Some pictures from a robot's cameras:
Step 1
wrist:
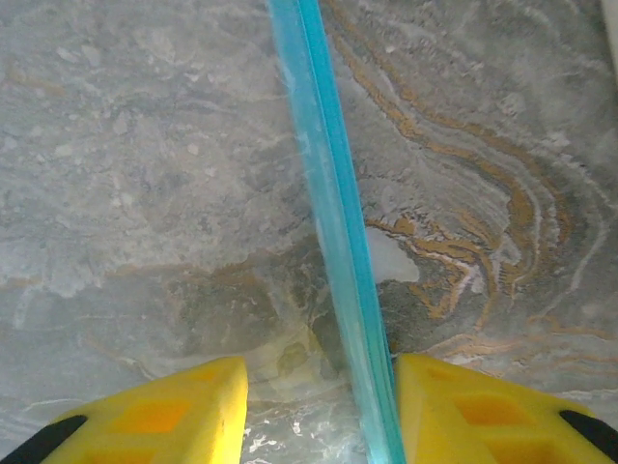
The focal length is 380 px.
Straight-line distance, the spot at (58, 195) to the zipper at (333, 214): 6.9 centimeters.
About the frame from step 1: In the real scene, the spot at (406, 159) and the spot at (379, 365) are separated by 5.4 centimeters, point to point.
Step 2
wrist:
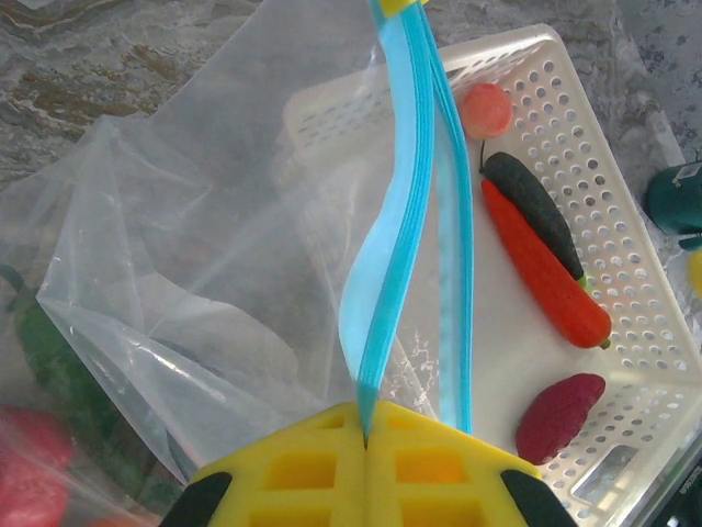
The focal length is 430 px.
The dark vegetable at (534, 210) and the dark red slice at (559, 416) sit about 17.4 centimeters from each other.
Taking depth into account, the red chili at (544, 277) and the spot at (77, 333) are 35.4 centimeters apart.
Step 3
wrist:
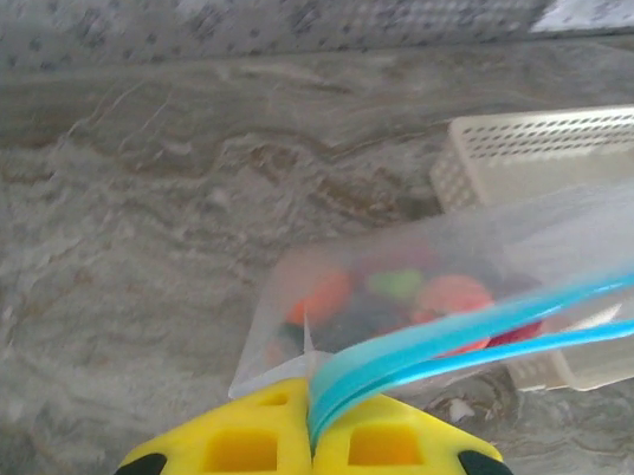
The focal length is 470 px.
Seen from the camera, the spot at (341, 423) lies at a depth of 7.1 centimeters.
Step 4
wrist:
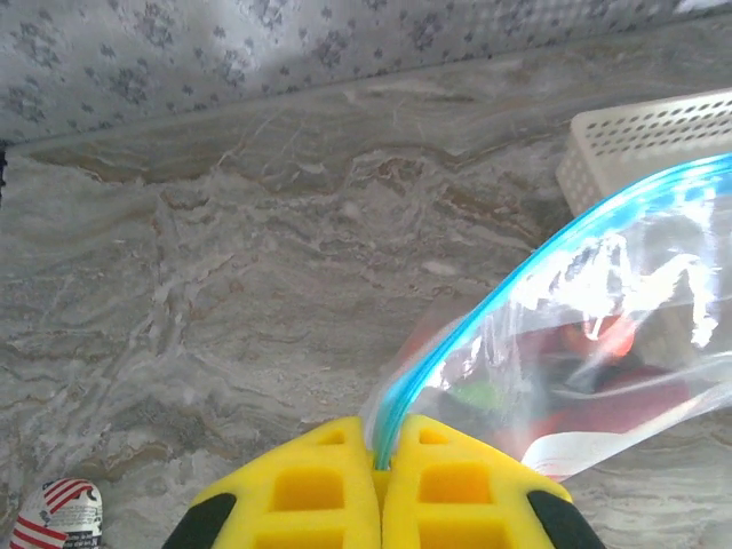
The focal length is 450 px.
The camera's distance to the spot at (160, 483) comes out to 37.0 centimeters.
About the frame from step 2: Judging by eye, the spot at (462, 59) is 29.2 centimeters from the camera.
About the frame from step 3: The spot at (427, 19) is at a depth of 59.1 centimeters.
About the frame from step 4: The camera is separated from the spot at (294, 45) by 50.7 centimeters.
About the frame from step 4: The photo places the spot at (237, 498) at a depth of 6.2 centimeters.
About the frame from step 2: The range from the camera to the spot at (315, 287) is 31.1 centimeters.
